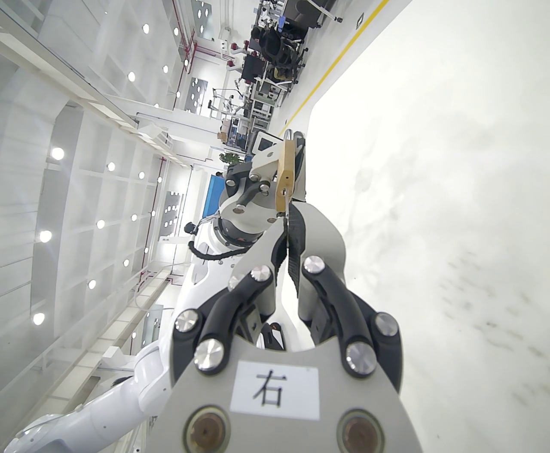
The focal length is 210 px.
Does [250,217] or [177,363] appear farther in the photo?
[250,217]

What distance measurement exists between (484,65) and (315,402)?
0.267m

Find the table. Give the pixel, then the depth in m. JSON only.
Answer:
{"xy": [429, 128], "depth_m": 0.214}

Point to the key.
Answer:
[284,202]

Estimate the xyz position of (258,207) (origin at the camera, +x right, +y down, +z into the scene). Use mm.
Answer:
(-22, -8, 206)

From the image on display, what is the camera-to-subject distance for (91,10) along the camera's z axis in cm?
277.9

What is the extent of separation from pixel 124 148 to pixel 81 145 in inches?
42.86

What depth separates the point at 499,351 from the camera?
0.419 ft

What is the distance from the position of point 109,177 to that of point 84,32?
246.8cm

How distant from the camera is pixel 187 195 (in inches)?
227.70

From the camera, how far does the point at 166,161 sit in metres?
5.760

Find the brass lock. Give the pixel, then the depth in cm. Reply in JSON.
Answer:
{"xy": [285, 171], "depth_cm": 13.9}

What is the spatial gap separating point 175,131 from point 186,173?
5.162 feet

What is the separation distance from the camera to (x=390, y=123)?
0.899 feet

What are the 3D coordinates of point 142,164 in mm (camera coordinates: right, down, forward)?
(-3556, -1319, 5100)

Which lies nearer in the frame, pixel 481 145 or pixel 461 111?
pixel 481 145

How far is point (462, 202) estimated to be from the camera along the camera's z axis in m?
0.171

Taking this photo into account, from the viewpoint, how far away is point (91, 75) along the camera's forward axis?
10.222ft

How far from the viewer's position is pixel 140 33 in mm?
3927

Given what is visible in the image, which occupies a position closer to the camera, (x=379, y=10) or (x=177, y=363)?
(x=177, y=363)
